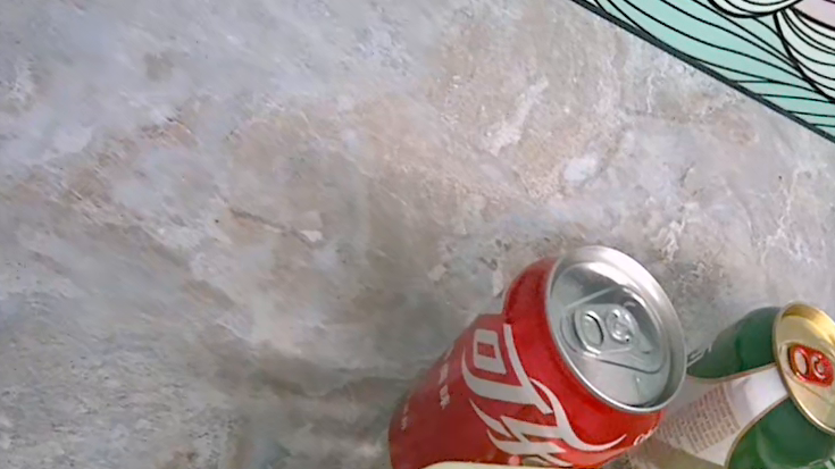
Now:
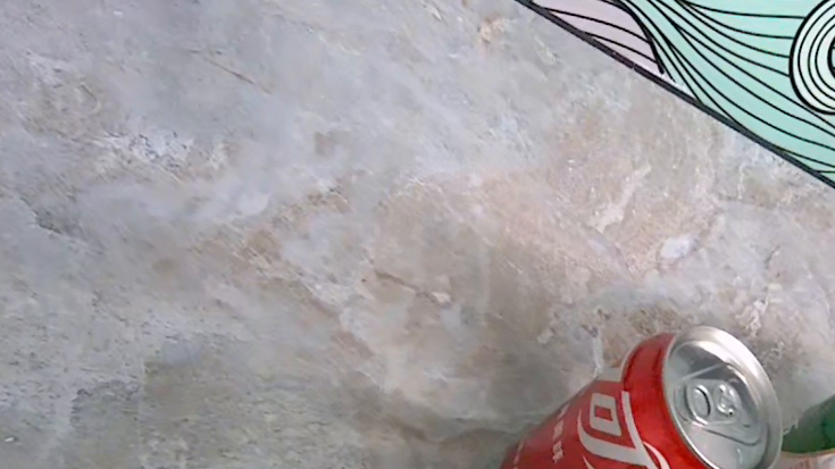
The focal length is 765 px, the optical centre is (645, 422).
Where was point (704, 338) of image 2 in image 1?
[595, 260]
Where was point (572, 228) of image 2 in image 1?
[461, 152]
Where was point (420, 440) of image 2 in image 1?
[297, 395]
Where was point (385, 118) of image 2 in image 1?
[231, 35]
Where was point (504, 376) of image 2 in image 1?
[393, 319]
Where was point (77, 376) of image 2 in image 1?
out of view
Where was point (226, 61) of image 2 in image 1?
out of view
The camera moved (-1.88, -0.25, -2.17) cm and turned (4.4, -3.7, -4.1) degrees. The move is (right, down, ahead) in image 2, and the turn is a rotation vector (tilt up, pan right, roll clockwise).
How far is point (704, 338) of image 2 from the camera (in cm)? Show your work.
Match in image 1: (595, 260)
Lens distortion: small, but non-square pixels can throw off triangulation
Estimated depth ~ 27.4 cm
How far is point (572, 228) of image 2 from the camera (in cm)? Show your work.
Match in image 1: (461, 152)
Lens distortion: small, but non-square pixels can throw off triangulation
Estimated depth ~ 41.8 cm
